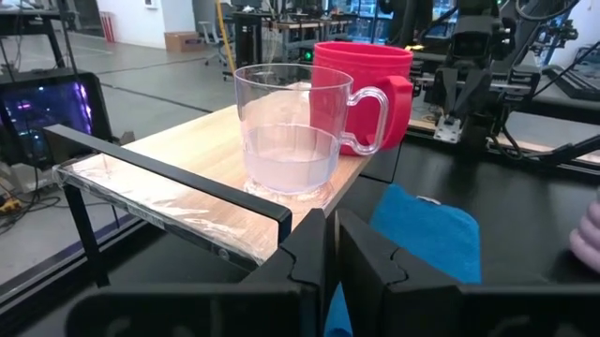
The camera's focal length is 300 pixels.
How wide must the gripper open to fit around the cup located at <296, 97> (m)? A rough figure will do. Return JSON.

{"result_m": 0.09}

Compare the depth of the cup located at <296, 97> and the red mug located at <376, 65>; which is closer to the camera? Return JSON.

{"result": "cup"}

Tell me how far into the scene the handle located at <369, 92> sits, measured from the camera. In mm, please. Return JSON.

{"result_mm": 186}

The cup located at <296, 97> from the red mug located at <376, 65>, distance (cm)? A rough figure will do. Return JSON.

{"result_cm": 10}

